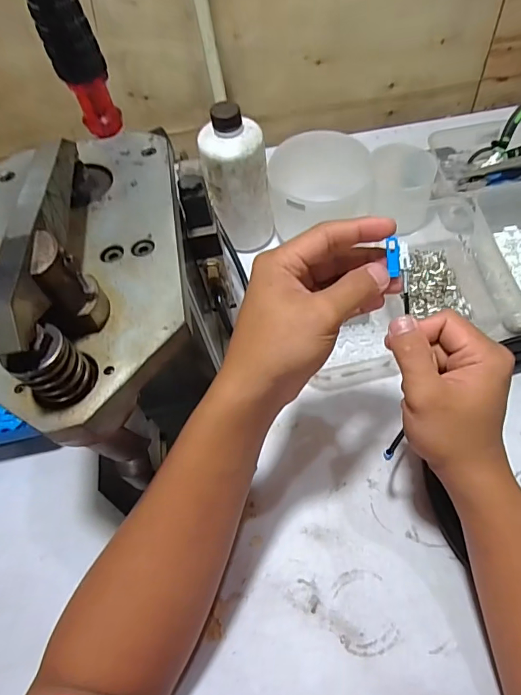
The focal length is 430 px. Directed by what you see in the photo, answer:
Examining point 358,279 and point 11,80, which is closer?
point 358,279

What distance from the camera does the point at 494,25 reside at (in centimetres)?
71.8

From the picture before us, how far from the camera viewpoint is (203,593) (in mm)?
293

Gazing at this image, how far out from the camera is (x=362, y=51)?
0.73m

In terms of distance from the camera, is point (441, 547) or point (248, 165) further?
point (248, 165)

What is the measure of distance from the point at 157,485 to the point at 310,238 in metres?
0.19

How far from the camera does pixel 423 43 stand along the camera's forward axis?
732 mm

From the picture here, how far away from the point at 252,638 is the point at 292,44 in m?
0.80

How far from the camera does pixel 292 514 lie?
1.296 ft

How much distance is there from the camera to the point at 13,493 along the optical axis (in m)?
0.44

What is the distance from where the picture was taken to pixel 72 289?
24.2 centimetres

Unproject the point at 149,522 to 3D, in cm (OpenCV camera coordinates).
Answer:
(-7.0, 11.4, 27.6)

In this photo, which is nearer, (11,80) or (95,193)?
(95,193)

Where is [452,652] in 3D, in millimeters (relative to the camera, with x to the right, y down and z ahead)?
(154, 244, 311)

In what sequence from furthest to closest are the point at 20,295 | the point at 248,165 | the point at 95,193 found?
the point at 248,165, the point at 95,193, the point at 20,295

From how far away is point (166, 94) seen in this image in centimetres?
74.4

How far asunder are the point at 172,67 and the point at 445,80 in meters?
0.46

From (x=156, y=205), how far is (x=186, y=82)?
0.53m

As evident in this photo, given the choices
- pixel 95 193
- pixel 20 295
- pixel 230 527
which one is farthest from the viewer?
pixel 95 193

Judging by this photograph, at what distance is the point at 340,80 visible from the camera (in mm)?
764

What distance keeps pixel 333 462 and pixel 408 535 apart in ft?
0.32

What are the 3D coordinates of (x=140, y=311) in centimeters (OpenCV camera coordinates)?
(-7.0, -2.0, 26.6)

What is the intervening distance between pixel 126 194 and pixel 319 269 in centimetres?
14.6
